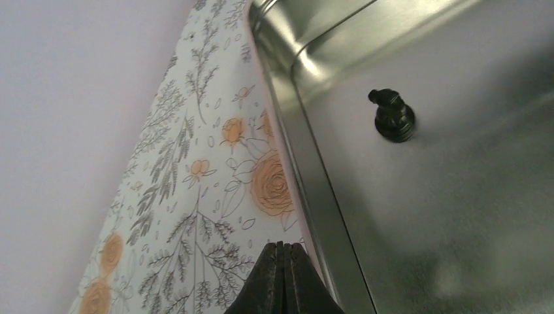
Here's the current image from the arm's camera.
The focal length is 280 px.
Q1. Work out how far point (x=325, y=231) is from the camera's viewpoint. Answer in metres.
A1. 0.149 metres from the camera.

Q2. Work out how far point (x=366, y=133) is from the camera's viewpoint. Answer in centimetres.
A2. 15.9 centimetres.

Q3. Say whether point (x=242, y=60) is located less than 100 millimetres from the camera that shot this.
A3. No.

